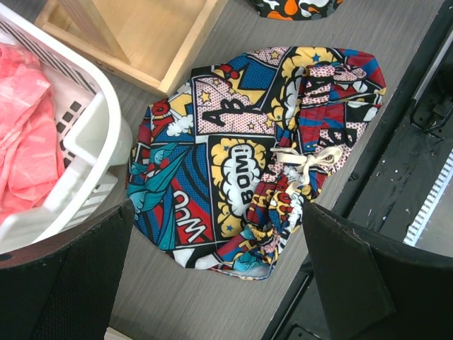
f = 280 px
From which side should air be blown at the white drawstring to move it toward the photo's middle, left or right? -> right
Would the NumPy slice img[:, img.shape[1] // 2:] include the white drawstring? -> yes
